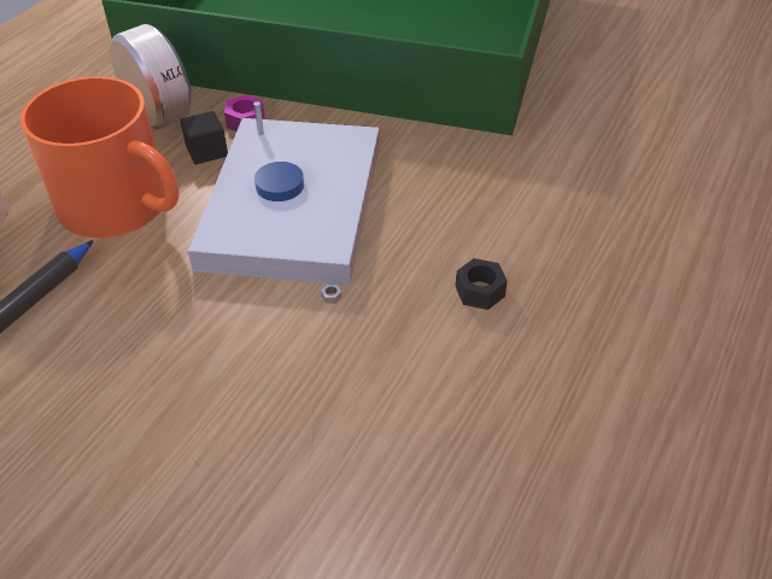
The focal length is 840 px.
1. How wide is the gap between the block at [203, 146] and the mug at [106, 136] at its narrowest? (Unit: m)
0.031 m.
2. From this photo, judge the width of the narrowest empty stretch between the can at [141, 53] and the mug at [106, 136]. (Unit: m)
0.035 m.
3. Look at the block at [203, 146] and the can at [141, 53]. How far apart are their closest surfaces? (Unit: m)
0.011 m.
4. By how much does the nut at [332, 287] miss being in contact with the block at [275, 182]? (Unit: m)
0.007 m.
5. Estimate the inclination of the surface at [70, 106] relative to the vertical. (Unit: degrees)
0°.
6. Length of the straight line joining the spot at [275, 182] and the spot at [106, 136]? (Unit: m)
0.128 m.
